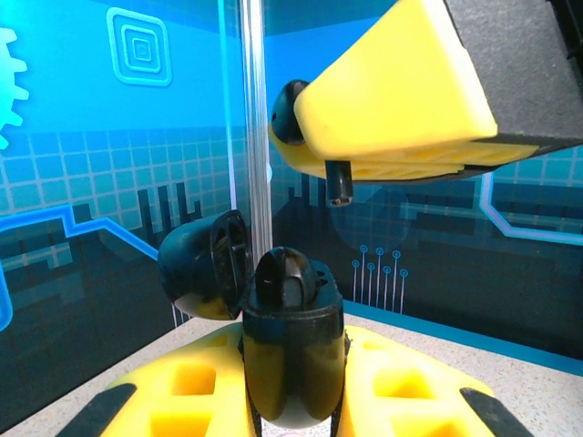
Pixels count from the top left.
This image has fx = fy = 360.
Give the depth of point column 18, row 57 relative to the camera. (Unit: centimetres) 46.7 cm.
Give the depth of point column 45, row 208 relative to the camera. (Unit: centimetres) 51.0 cm.
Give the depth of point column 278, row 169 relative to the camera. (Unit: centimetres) 87.0 cm.
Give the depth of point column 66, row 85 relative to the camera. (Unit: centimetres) 51.7 cm.
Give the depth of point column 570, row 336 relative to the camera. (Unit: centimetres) 61.2 cm.
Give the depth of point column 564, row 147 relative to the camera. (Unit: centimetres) 8.4 cm.
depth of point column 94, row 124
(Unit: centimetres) 55.6 cm.
